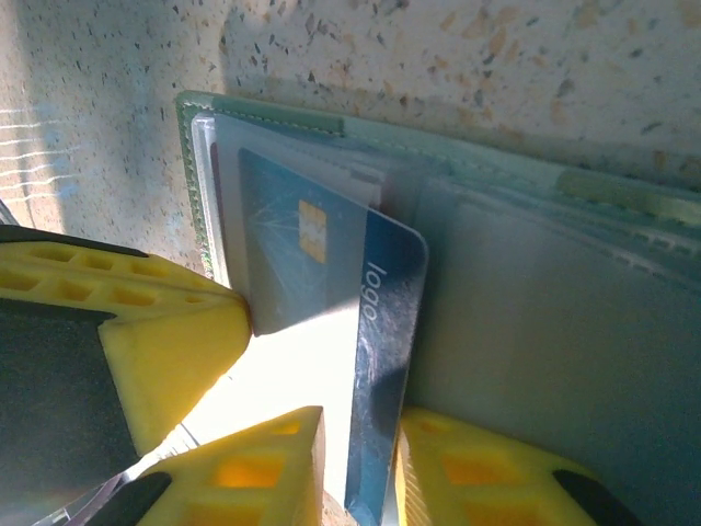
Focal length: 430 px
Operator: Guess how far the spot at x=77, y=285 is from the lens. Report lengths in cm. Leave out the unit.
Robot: 9.9
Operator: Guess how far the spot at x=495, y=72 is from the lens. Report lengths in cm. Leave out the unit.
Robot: 6.3
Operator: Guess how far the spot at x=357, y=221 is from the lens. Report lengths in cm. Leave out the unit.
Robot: 7.7
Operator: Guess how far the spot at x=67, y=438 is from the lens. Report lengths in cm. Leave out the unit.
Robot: 9.0
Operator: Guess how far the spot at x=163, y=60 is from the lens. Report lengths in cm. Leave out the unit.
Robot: 12.9
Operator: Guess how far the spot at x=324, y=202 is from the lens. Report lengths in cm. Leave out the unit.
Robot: 8.3
